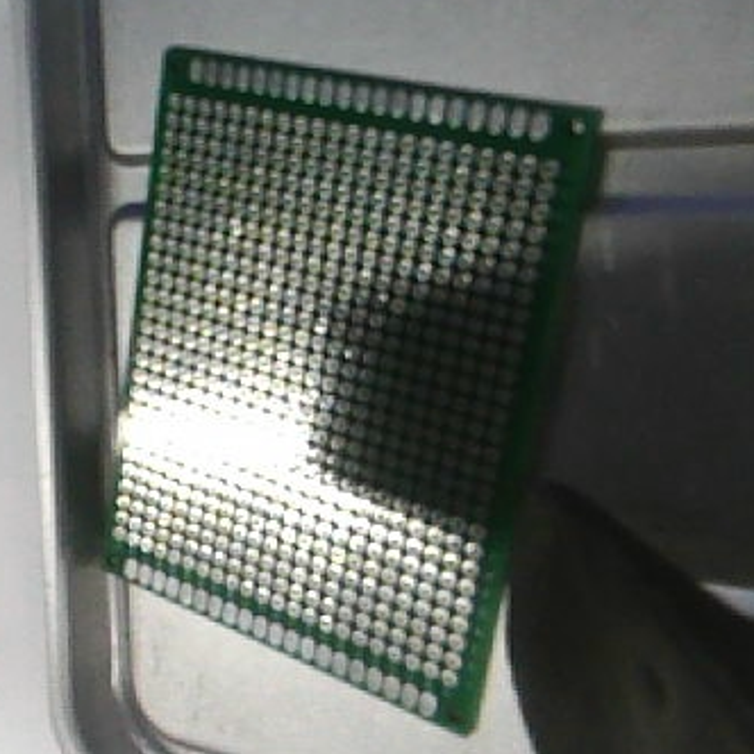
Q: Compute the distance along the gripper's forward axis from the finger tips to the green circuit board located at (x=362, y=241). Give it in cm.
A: 3.8 centimetres.
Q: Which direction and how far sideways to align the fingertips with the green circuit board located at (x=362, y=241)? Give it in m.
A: 0.015 metres to the right.
